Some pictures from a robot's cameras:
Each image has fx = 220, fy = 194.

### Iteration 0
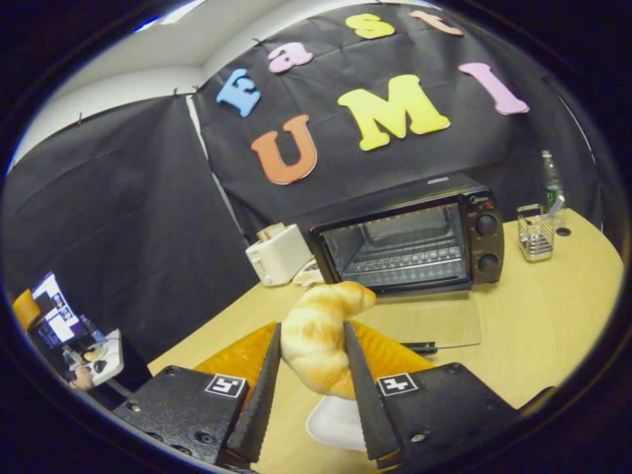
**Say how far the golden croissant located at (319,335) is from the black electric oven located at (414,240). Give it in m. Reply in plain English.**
The distance is about 0.486 metres.


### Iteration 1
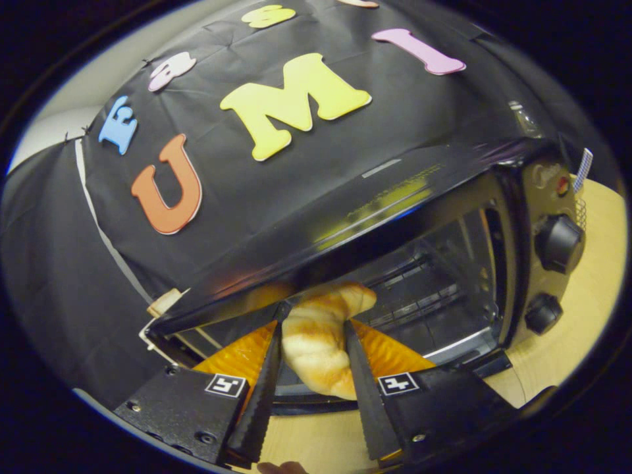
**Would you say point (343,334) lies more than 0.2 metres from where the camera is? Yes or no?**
No

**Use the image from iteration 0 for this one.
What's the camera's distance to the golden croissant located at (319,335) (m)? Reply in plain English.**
Depth: 0.112 metres.

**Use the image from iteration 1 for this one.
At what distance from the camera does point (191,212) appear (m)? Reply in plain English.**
Somewhere near 0.548 metres.

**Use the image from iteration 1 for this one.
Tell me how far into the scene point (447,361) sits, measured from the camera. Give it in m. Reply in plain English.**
Approximately 0.127 metres.

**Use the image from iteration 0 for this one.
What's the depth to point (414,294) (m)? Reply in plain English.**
0.372 metres.

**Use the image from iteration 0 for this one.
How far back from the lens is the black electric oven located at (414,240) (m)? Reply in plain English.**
I'd estimate 0.518 metres.

